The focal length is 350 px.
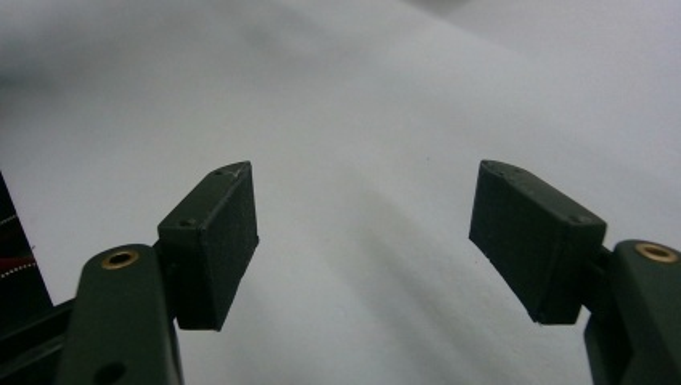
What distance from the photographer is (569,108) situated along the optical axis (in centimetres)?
18.3

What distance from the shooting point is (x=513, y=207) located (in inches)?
3.44

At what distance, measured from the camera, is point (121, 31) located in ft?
0.997

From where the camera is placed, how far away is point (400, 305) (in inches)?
5.74

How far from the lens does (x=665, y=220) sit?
0.474 ft

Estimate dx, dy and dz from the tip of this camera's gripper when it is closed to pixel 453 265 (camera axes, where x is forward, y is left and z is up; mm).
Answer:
(38, -41, -23)

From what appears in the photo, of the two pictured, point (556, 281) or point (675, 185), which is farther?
point (675, 185)

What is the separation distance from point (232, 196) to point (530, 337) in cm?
12.1

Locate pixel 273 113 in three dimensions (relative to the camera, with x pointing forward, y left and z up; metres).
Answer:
(0.218, 0.041, 0.050)

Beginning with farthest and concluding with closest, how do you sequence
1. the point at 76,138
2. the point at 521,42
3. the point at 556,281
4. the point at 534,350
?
the point at 76,138 > the point at 521,42 > the point at 534,350 > the point at 556,281

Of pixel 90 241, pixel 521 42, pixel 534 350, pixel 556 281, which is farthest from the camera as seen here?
pixel 521 42

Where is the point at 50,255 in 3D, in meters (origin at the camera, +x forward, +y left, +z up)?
(0.192, 0.160, -0.035)

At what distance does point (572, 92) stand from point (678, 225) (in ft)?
0.271

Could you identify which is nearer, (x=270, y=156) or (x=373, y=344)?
(x=373, y=344)

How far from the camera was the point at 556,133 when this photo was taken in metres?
0.176

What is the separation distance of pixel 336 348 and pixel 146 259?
94 millimetres

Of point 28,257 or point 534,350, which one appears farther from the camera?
point 28,257

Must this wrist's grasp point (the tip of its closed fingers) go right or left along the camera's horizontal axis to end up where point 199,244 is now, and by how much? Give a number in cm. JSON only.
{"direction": "left", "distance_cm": 3.8}

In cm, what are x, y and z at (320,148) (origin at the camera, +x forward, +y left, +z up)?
(19.7, 1.0, 2.5)

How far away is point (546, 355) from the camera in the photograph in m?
0.126

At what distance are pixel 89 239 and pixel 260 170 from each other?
4.07 inches

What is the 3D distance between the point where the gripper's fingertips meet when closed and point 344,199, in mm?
65

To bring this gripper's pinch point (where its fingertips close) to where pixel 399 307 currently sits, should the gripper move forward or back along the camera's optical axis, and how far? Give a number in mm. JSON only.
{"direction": "forward", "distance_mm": 33}

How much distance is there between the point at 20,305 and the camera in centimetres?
18.0

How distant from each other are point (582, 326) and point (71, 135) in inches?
12.37

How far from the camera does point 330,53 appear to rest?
0.238 metres
